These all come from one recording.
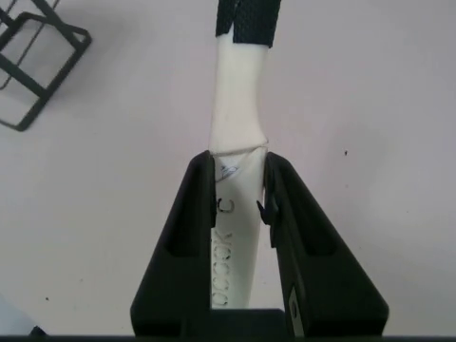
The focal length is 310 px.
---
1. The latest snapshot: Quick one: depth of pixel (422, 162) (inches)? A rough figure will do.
I'd estimate 10 inches.
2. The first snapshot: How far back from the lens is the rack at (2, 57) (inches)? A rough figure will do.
About 11 inches from the camera.
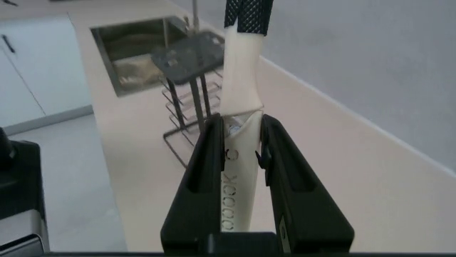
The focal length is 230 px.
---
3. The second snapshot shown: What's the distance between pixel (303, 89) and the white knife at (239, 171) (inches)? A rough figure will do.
I'd say 21 inches.
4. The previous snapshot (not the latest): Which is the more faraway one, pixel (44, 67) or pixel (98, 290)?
The farther one is pixel (44, 67).
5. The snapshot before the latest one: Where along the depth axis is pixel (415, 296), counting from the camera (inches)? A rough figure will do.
9 inches, roughly.
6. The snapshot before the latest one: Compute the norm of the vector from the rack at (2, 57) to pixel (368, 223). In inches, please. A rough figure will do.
~14 inches
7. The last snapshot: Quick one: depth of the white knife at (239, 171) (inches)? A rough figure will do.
It's 5 inches away.
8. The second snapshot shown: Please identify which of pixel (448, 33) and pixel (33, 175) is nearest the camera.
Pixel (448, 33), I think.
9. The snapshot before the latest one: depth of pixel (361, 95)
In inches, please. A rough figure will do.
It's about 11 inches away.
